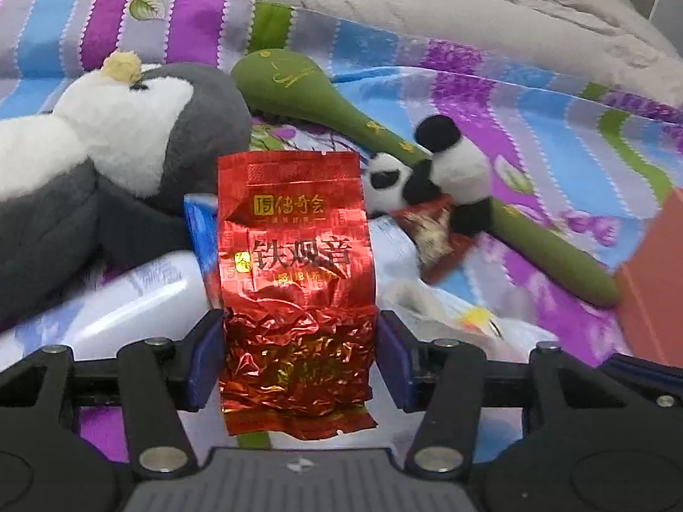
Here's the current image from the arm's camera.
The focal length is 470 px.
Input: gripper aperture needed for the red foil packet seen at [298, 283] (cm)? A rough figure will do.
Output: 5 cm
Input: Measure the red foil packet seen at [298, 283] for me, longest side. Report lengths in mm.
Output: 99 mm
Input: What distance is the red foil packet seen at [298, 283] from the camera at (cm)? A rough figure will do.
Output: 15 cm
